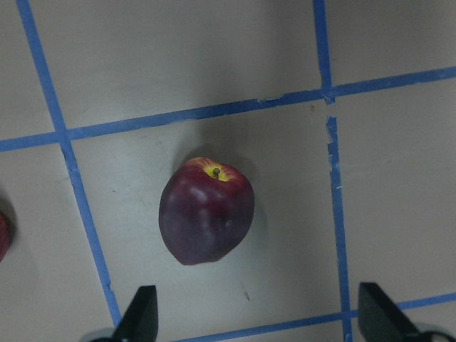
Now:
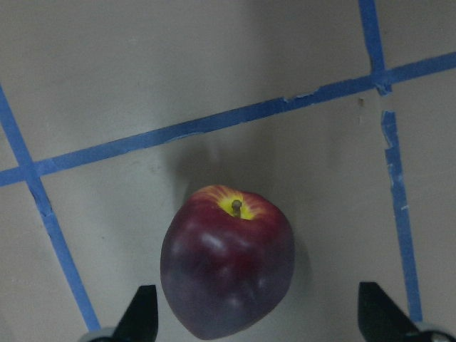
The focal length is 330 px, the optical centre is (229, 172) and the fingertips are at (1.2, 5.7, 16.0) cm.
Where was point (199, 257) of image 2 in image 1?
[187, 202]
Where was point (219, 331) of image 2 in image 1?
[196, 257]
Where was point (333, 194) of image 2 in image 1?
[287, 173]
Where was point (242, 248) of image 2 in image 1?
[218, 199]
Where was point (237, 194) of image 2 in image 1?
[217, 165]
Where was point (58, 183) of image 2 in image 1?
[84, 147]
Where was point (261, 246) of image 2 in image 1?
[231, 199]
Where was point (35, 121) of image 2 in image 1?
[71, 99]
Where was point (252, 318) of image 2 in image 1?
[220, 246]
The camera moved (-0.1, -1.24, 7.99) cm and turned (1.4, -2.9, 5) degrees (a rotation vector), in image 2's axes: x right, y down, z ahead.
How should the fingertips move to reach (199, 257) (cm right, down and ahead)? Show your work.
In image 1: (187, 202)
Lens distortion: small
Corrected for the turn = (187, 202) rotated by (-1.4, 2.9, -5) degrees = (207, 213)
Disparity in y = 213 - 257 = -44 px
Pixels from centre = 213 - 172 = 41 px
Depth = (focal length * move down - pixels from centre * move ahead) / disparity = (330 * (-1.24) - 41 * 7.99) / (-44) = (-409.2 - 327.59) / (-44) = -736.79 / (-44) = 16.7 cm
Right of the camera = (x - centre x) * depth / focal length = (199 - 229) * 16.7 / 330 = -1.5 cm
Down from the camera = (y - centre y) * depth / focal length = (257 - 172) * 16.7 / 330 = 4.3 cm
Offset = (right, down, depth) - fingertips = (-1.5, 4.3, 16.7) - (1.2, 5.7, 16.0) = (-2.7, -1.4, 0.7) cm
Would closing now pinch that exact spot? maybe
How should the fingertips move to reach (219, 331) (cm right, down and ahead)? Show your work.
In image 1: (196, 257)
Lens distortion: small
Corrected for the turn = (196, 257) rotated by (-1.4, 2.9, -5) degrees = (221, 267)
Disparity in y = 267 - 331 = -64 px
Pixels from centre = 267 - 172 = 95 px
Depth = (focal length * move down - pixels from centre * move ahead) / disparity = (330 * (-1.24) - 95 * 7.99) / (-64) = (-409.2 - 759.05) / (-64) = -1168.25 / (-64) = 18.3 cm
Right of the camera = (x - centre x) * depth / focal length = (219 - 229) * 18.3 / 330 = -0.6 cm
Down from the camera = (y - centre y) * depth / focal length = (331 - 172) * 18.3 / 330 = 8.8 cm
Offset = (right, down, depth) - fingertips = (-0.6, 8.8, 18.3) - (1.2, 5.7, 16.0) = (-1.8, 3.1, 2.3) cm
Would closing now pinch that exact spot? no
